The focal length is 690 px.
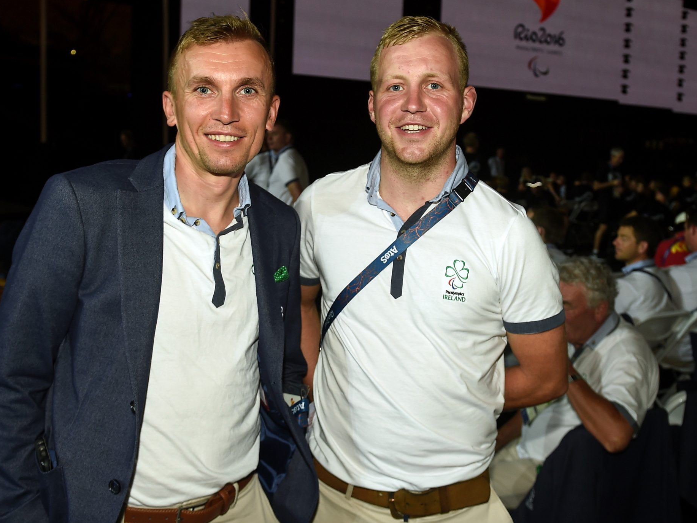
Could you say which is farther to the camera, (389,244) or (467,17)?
(467,17)

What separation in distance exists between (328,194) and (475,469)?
71 cm

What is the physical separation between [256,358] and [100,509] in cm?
42

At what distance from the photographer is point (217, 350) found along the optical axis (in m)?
1.37

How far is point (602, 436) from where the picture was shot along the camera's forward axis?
206cm

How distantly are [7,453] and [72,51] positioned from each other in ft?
23.1

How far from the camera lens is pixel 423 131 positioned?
4.95 ft

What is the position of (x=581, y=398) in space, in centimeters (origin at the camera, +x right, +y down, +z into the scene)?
(68, 40, 202)

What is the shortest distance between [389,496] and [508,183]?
8.95 metres

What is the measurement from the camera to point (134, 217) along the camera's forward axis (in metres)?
1.30

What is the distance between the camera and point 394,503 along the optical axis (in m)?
1.51

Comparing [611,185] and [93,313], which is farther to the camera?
[611,185]

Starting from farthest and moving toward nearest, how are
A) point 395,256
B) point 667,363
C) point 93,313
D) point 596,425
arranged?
point 667,363 → point 596,425 → point 395,256 → point 93,313

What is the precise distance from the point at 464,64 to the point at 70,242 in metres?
0.94

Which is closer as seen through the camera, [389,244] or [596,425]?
[389,244]

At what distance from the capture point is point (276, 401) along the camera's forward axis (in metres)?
1.48

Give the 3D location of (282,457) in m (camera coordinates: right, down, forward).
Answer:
(-0.15, 0.44, 1.55)

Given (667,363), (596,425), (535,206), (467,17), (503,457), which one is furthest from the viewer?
(467,17)

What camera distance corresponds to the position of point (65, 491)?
50.0 inches

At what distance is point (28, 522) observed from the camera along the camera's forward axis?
1235mm

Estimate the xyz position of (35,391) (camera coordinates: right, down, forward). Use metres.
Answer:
(-0.56, 0.23, 1.25)

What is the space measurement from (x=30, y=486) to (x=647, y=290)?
12.4 ft

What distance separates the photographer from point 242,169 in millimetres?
1433
